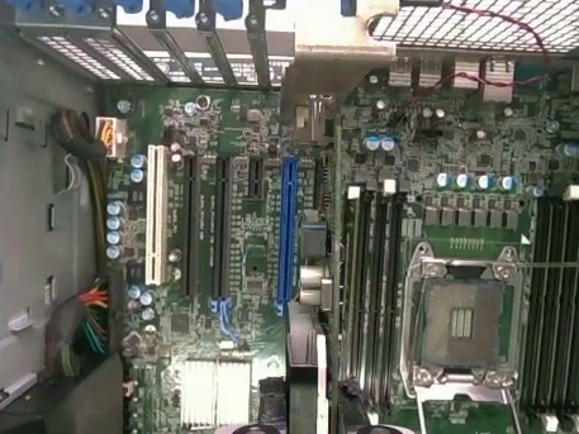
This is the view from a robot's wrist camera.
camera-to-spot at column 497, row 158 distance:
31.8cm
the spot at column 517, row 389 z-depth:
32.3cm
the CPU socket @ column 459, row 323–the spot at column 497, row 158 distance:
10.8cm
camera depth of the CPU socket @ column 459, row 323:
32.0cm
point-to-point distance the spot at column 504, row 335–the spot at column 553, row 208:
8.8cm
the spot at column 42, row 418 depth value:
20.7cm
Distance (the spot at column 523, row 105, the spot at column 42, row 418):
31.7cm
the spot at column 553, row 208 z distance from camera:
31.6cm
